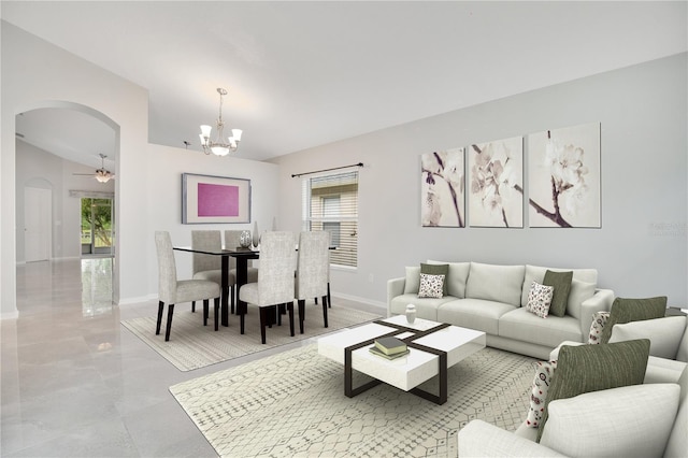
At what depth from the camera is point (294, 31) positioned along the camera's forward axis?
11.6 ft

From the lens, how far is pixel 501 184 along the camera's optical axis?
13.1 feet

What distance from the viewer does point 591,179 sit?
3.38m

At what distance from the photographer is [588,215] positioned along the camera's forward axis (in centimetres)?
339

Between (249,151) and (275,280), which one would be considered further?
(249,151)

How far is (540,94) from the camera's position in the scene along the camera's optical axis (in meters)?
3.68

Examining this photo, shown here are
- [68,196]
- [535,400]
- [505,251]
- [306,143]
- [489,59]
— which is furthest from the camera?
[68,196]

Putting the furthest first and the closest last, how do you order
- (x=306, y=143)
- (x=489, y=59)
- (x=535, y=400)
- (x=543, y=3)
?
1. (x=306, y=143)
2. (x=489, y=59)
3. (x=543, y=3)
4. (x=535, y=400)

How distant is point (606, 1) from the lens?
257cm

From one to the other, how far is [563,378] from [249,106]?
540cm

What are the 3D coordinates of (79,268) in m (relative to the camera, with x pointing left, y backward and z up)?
(6.72, -8.93, -1.00)

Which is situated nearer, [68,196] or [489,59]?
[489,59]

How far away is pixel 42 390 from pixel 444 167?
14.4 ft

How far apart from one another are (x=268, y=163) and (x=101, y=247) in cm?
936

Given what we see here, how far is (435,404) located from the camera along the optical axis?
229cm

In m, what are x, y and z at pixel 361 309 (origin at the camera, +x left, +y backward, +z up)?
(-0.25, -5.02, -1.14)

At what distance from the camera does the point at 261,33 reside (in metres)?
3.64

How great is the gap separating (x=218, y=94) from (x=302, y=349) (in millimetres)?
3897

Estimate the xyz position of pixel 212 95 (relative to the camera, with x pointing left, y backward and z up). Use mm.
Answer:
(1953, -5223, 1985)

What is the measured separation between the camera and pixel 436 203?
15.0ft

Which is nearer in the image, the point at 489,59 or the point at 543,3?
the point at 543,3

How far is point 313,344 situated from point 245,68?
3.38m

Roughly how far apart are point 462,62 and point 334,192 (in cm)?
314
